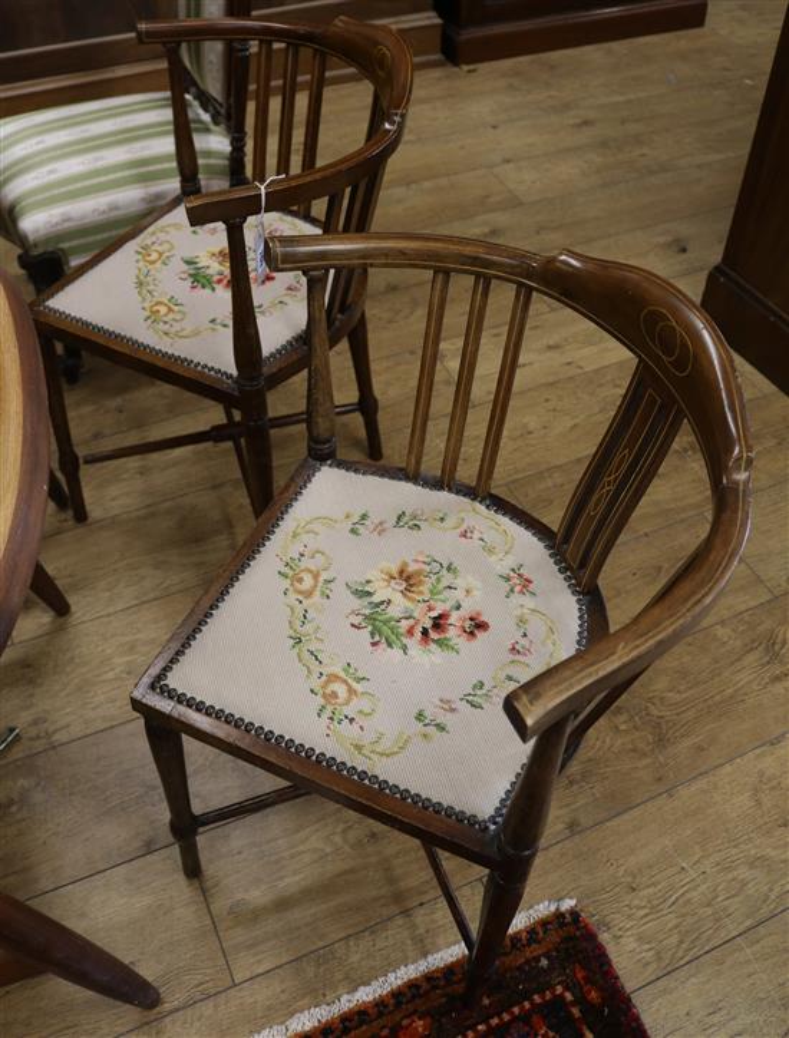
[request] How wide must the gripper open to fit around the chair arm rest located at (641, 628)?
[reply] 0.04 meters.
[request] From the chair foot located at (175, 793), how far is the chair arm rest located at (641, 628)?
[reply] 0.71 meters.
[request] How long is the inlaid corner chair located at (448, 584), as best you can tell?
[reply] 0.87 meters.
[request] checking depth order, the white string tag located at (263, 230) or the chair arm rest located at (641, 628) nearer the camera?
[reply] The chair arm rest.
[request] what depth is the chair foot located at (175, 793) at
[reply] 1.78 meters.
